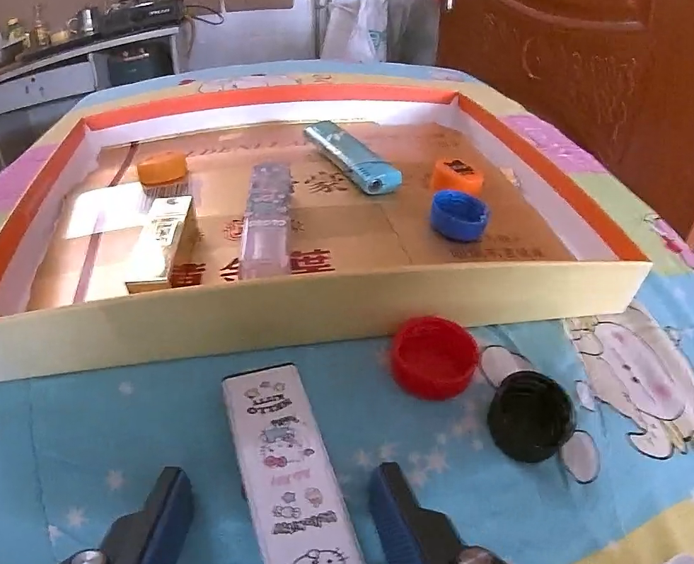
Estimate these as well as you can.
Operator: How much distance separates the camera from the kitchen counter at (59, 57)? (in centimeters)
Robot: 121.5
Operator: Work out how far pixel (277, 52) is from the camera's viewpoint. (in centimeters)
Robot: 189.9
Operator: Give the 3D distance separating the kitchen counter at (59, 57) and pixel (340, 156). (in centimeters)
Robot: 162.8
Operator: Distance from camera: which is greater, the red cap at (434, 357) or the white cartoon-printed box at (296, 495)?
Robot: red cap
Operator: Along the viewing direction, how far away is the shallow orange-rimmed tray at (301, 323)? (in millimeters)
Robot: 147
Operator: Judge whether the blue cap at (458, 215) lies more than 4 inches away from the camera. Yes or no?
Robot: Yes.
